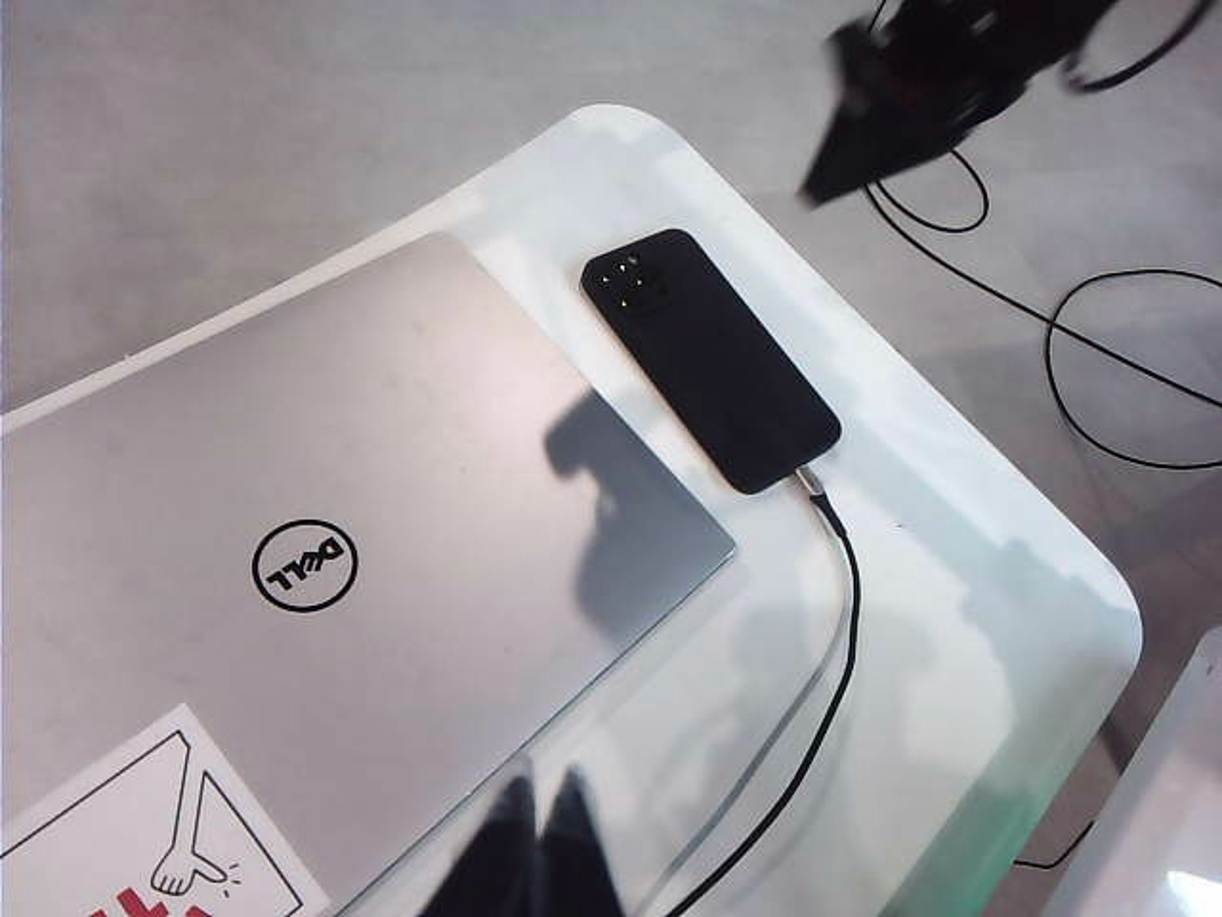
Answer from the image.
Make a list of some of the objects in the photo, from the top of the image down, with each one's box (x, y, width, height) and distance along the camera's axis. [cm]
1. black smartphone: [580, 229, 260, 264], 47.3 cm
2. silver laptop: [2, 237, 731, 669], 37.1 cm
3. black charging cable: [664, 466, 197, 451], 46.8 cm

